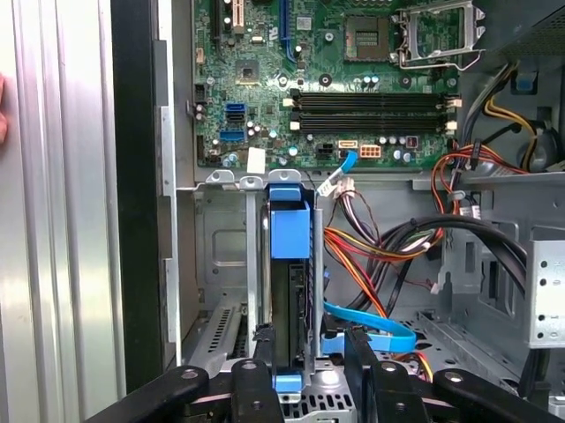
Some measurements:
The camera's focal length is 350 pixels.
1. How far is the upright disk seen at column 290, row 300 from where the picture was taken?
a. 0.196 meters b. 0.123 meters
a. 0.196 meters
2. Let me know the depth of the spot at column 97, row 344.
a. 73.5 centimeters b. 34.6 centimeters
b. 34.6 centimeters
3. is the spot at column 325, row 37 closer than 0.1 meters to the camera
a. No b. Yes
a. No
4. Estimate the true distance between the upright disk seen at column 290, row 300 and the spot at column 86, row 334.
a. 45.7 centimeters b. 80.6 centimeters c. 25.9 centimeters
c. 25.9 centimeters
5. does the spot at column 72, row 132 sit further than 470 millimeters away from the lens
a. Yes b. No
b. No
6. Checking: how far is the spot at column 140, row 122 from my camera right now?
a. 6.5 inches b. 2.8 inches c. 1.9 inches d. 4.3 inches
a. 6.5 inches
